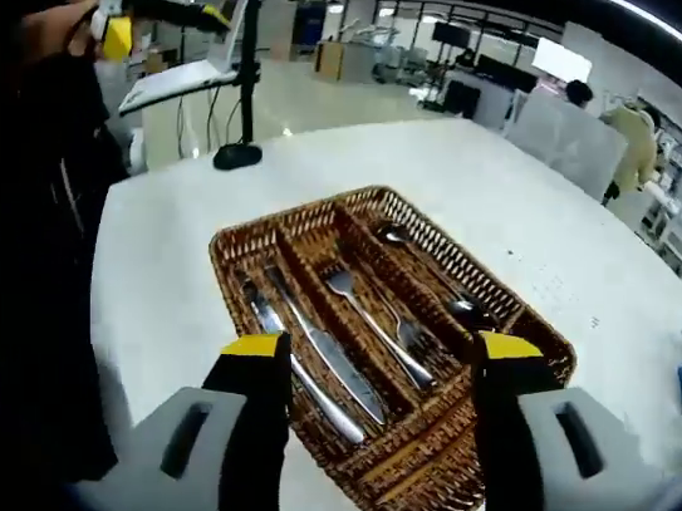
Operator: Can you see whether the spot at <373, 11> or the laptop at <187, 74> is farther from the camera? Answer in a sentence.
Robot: The spot at <373, 11> is the more distant one.
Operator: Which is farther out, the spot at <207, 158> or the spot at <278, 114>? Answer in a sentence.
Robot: The spot at <278, 114> is more distant.
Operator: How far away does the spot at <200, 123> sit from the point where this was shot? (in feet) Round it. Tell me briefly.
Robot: About 8 feet from the camera.
